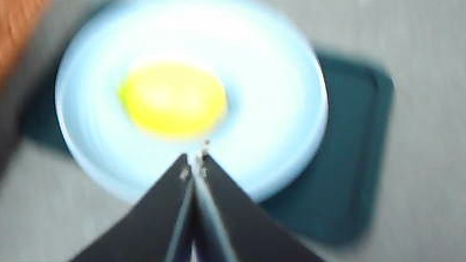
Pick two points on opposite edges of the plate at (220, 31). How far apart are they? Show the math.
True span ≈ 19.3 cm
Edge pixels: (55, 94), (325, 92)
Apparent span = √((325 - 55)² + (94 - 92)²) = 270 px
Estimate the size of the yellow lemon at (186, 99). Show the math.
True span ≈ 7.1 cm
Edge pixels: (121, 99), (225, 99)
Apparent span = 225 - 121 = 104 px
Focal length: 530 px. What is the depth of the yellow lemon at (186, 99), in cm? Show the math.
Depth = focal length × true span / apparent span = 530 × 7.1 / 104 = 36.2 cm
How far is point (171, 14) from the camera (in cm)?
44.4
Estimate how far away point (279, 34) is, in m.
0.423
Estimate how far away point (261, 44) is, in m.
0.429
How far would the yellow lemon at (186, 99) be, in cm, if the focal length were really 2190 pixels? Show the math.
Depth = focal length × true span / apparent span = 2190 × 7.1 / 104 = 149.5 cm
